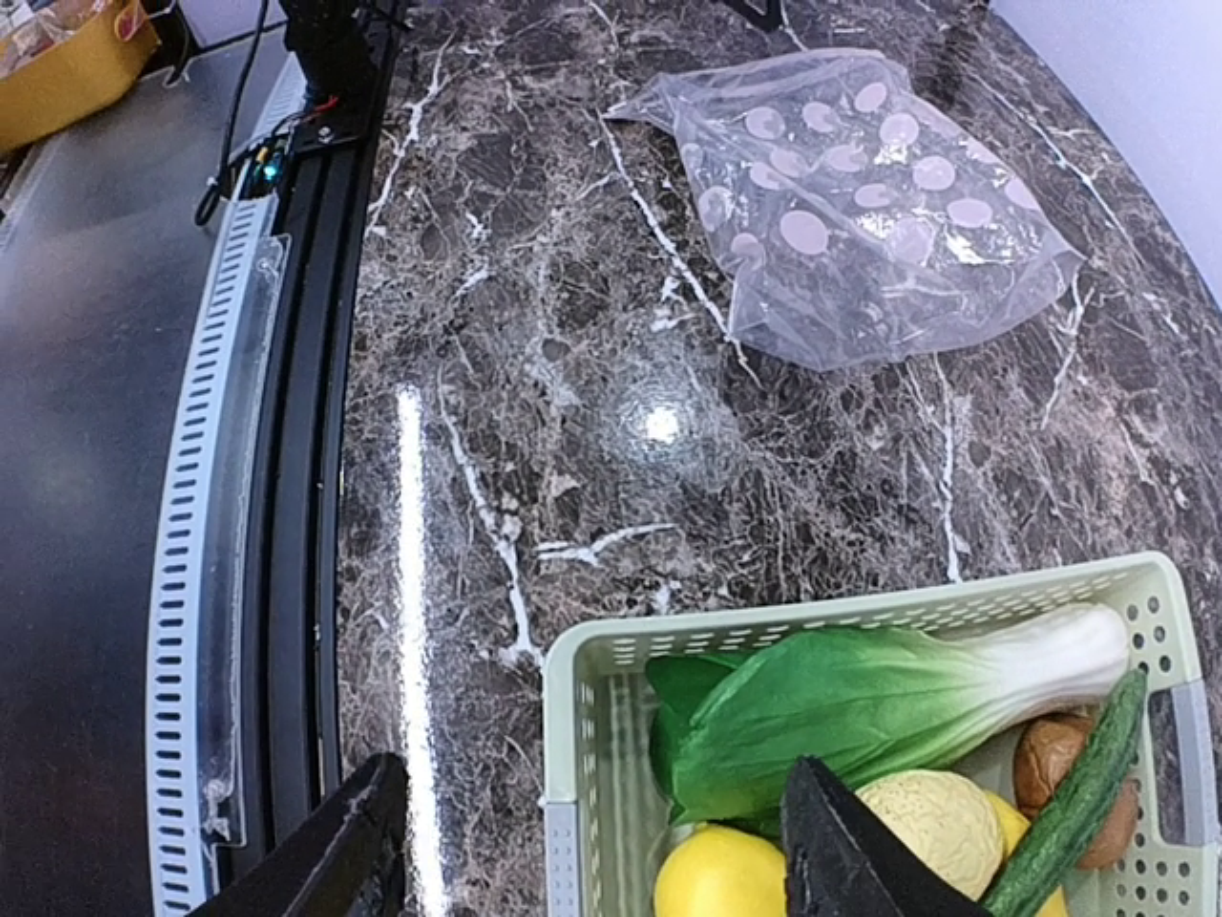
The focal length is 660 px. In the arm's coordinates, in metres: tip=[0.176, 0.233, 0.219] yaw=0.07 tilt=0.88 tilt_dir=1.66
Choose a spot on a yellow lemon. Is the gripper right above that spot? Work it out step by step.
Yellow lemon: pixel (722, 874)
Where the gripper would land: (610, 759)
Gap right in the image ≈ 0.044 m
Gap up in the image ≈ -0.047 m
Image right, in the arm's axes = (cos(yaw), sin(yaw)) = (cos(0.07), sin(0.07)) = (0.998, 0.070)
Image up, in the arm's axes = (-sin(yaw), cos(yaw)) = (-0.070, 0.998)
Move = gap right × image right + gap up × image up = 0.044 × (0.998, 0.070) + (-0.047) × (-0.070, 0.998) = (0.047, -0.044) m
Goal = tip + move = (0.176, 0.233) + (0.047, -0.044) = (0.223, 0.189) m
Length of the move = √(0.047² + (-0.044)²) = 0.064 m
Lined up (within 0.02 m)? 0.064 ≥ 0.02, so no
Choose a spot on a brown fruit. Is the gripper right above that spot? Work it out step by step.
Brown fruit: pixel (1054, 740)
Where the gripper would land: (610, 759)
Gap right in the image ≈ 0.208 m
Gap up in the image ≈ -0.014 m, ignoring height (the point only appears above the landing spot because of the viewpoint)
Image right, in the arm's axes = (cos(yaw), sin(yaw)) = (cos(0.07), sin(0.07)) = (0.998, 0.070)
Image up, in the arm's axes = (-sin(yaw), cos(yaw)) = (-0.070, 0.998)
Move = gap right × image right + gap up × image up = 0.208 × (0.998, 0.070) + (-0.014) × (-0.070, 0.998) = (0.209, 0.001) m
Goal = tip + move = (0.176, 0.233) + (0.209, 0.001) = (0.385, 0.234) m
Length of the move = √(0.209² + 0.001²) = 0.209 m
Lined up (within 0.02 m)? 0.209 ≥ 0.02, so no
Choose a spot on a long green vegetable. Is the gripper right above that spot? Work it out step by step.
Long green vegetable: pixel (881, 702)
Where the gripper would land: (610, 759)
Gap right in the image ≈ 0.103 m
Gap up in the image ≈ 0.017 m
Image right, in the arm's axes = (cos(yaw), sin(yaw)) = (cos(0.07), sin(0.07)) = (0.998, 0.070)
Image up, in the arm's axes = (-sin(yaw), cos(yaw)) = (-0.070, 0.998)
Move = gap right × image right + gap up × image up = 0.103 × (0.998, 0.070) + 0.017 × (-0.070, 0.998) = (0.102, 0.024) m
Goal = tip + move = (0.176, 0.233) + (0.102, 0.024) = (0.278, 0.257) m
Length of the move = √(0.102² + 0.024²) = 0.105 m
Lined up (within 0.02 m)? 0.105 ≥ 0.02, so no
